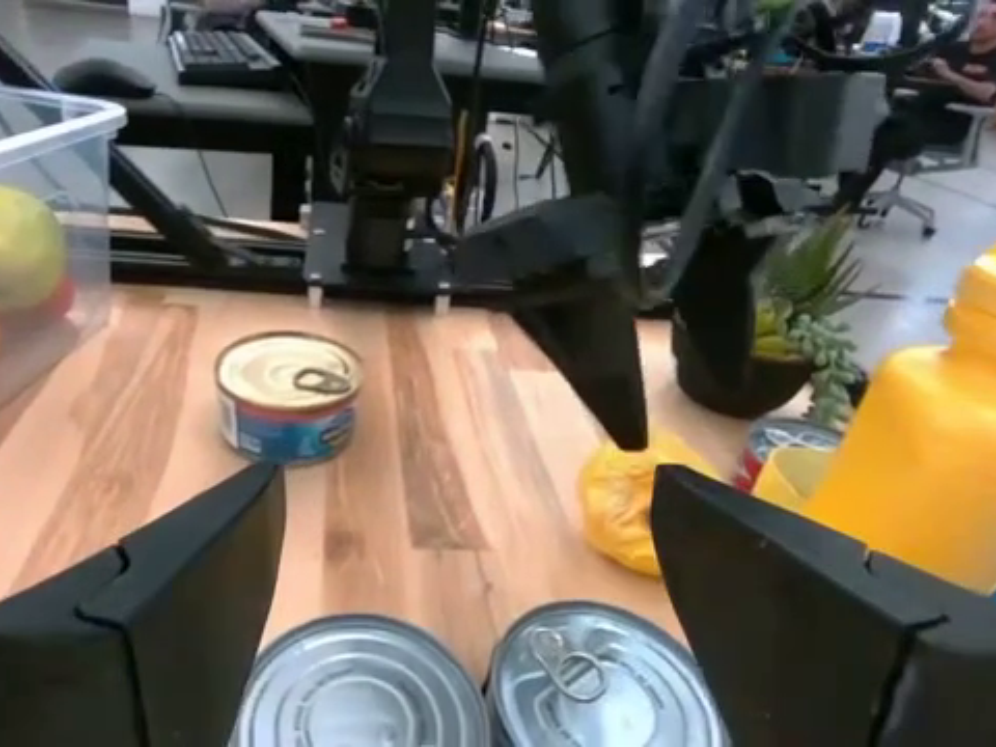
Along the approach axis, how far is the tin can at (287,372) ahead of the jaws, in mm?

271

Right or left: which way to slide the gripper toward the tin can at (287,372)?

left

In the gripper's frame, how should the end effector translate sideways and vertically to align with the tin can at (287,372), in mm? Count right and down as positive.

[-79, 79]

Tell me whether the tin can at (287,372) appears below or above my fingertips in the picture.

above

